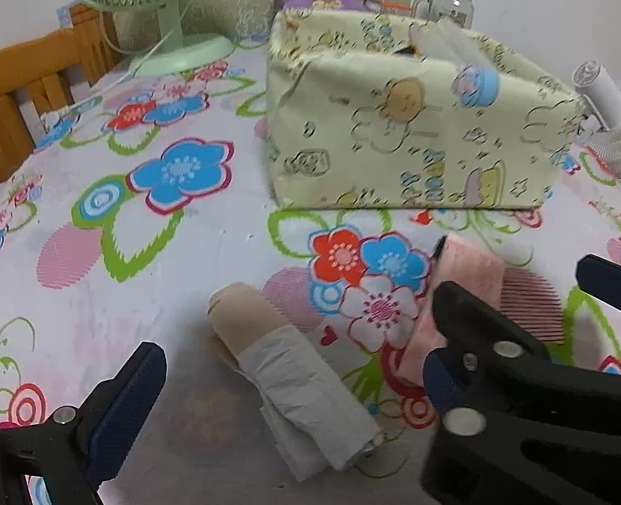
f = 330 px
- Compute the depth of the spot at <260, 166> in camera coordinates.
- 23.3cm.
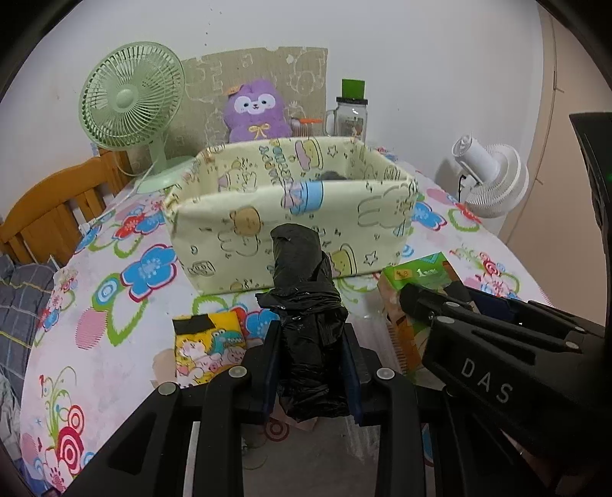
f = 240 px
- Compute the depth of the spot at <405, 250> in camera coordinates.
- 25.1cm.
